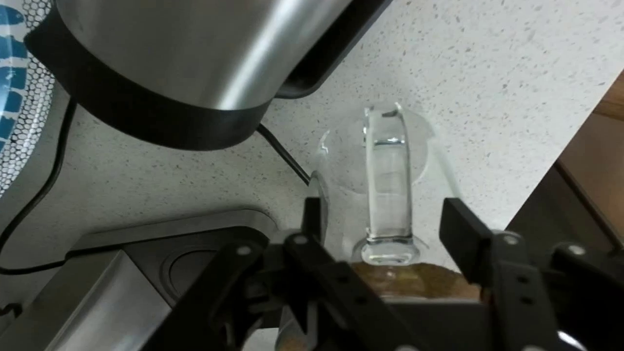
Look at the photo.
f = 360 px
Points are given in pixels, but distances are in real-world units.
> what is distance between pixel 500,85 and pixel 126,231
roughly 40.4 cm
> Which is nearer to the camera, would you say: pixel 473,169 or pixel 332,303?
Pixel 332,303 is the nearer one.
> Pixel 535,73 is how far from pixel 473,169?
~9.4 cm
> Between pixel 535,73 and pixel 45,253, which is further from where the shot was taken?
It's pixel 45,253.
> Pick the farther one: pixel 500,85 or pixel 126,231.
That's pixel 126,231.
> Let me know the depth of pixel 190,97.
18.2 cm.
